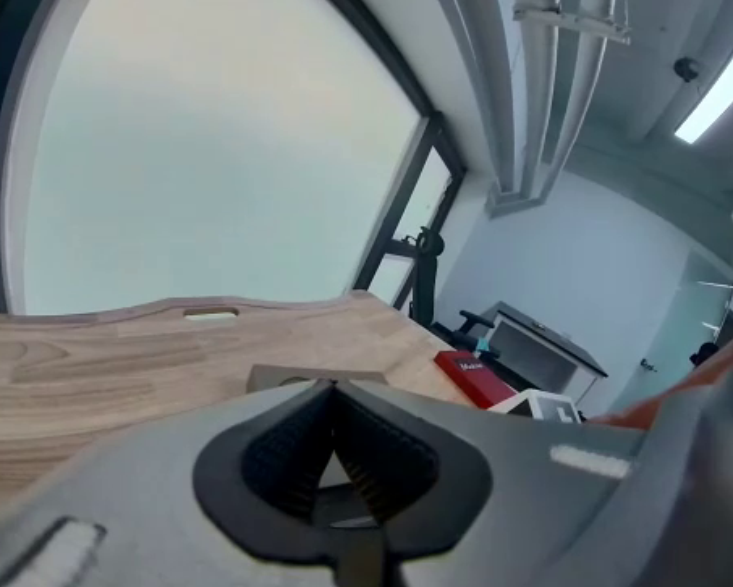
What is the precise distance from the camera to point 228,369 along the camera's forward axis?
34.9cm

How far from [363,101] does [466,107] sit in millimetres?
590

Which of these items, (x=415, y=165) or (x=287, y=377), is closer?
(x=287, y=377)

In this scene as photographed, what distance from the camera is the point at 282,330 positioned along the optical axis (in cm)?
51.9

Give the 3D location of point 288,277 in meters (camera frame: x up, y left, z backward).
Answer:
(0.074, 0.370, -1.124)

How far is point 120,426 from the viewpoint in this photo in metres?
0.177

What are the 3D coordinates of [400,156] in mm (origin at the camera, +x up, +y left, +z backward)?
(795, -218, -1300)

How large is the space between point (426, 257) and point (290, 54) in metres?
1.121

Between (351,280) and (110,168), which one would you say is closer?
(110,168)

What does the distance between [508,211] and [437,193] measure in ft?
4.593

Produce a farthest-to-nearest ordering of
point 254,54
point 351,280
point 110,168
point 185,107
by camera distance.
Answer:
1. point 351,280
2. point 254,54
3. point 185,107
4. point 110,168

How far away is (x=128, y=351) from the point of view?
256 mm

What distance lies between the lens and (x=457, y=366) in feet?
2.230

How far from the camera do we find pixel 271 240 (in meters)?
0.925

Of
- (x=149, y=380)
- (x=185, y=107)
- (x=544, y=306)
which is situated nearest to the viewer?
(x=149, y=380)

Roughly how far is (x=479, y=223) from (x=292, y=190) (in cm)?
268.4

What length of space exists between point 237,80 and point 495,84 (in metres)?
1.349

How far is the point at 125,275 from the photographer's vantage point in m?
0.529

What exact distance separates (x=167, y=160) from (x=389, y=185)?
116.6 centimetres

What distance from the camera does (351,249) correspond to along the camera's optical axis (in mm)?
1427

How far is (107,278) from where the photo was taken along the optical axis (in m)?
0.486

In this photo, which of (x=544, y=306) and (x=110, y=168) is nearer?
(x=110, y=168)

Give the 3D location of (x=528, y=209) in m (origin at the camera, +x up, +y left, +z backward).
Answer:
(0.947, -1.966, -2.622)
